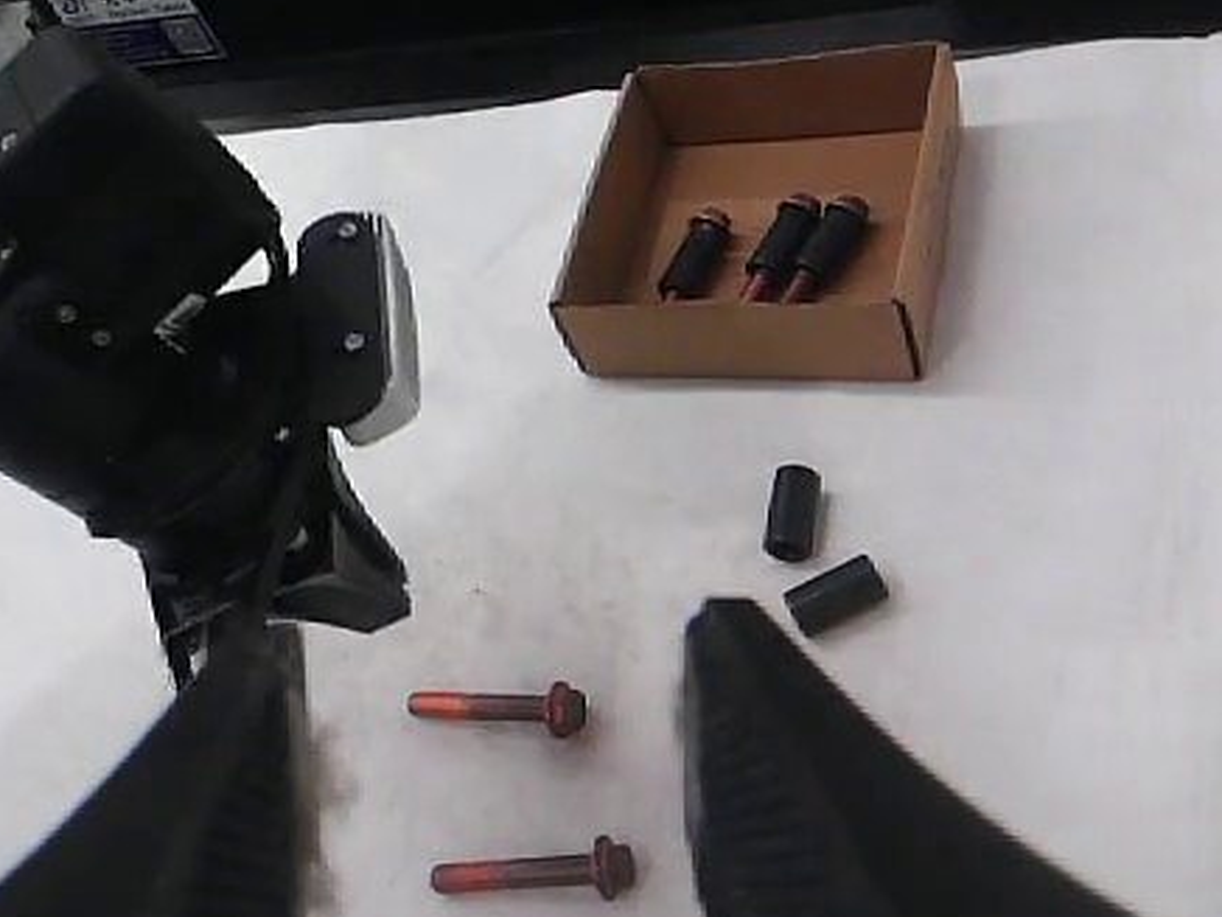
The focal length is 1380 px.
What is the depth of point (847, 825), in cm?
8.3
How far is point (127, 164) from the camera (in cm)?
35.1
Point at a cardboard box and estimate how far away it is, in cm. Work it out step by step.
Location: (730, 340)
Opposite edges: (582, 209), (949, 213)
Span in pixels = √((949 - 582)² + (213 - 209)²) = 367 px
True span ≈ 15.6 cm
Depth = focal length × true span / span in pixels = 1380 × 15.6 / 367 = 58.7 cm
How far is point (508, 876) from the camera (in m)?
0.473
